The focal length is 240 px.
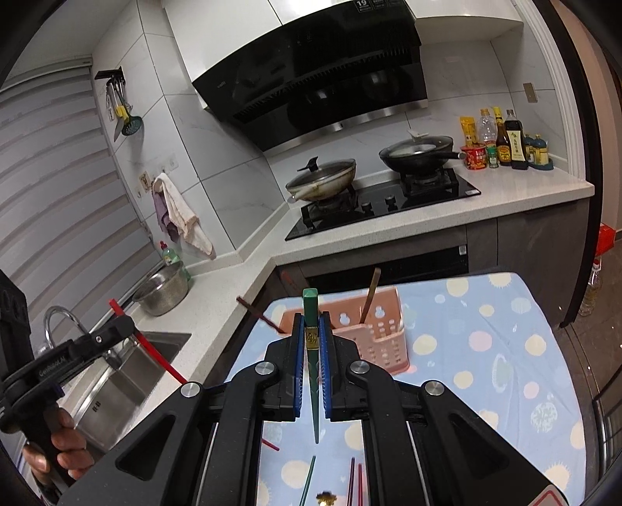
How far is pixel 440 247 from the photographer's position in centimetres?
69.6

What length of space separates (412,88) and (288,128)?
2.038ft

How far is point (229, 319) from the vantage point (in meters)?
0.61

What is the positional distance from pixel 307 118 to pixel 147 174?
30.24 inches

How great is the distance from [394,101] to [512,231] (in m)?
0.75

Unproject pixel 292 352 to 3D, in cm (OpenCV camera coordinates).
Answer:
(-0.8, 3.5, 9.0)

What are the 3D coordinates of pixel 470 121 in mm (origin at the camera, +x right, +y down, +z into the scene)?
(767, -683, 837)

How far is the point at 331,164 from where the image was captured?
94.8 cm

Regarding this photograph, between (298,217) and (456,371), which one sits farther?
(298,217)

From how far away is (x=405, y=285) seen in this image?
20.01 inches

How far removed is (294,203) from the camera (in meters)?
1.35

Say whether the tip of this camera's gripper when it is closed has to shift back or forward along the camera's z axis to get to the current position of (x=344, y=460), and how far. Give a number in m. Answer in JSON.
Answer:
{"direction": "forward", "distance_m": 0.129}

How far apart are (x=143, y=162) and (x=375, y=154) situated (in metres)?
1.10

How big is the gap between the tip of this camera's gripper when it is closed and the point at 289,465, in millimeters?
316

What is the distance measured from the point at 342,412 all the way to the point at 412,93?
3.868 ft

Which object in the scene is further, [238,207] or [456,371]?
[238,207]

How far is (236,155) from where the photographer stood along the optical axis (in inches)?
39.28

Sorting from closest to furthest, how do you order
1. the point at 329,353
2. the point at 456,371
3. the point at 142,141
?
the point at 329,353 < the point at 456,371 < the point at 142,141

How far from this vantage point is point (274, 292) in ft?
2.77

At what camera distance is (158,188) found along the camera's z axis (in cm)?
78.6

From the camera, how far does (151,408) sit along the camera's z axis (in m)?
0.37

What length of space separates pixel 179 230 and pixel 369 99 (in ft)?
3.24

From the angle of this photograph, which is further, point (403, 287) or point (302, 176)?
point (302, 176)

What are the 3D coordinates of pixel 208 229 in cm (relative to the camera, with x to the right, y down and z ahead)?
(-40.6, -12.7, 87.3)

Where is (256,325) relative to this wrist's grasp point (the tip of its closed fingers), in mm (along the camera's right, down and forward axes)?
(-155, 137, 503)

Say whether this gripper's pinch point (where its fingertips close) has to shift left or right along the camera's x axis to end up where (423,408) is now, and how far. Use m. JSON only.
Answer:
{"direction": "right", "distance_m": 0.033}

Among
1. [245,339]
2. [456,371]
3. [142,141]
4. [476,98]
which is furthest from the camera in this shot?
[476,98]
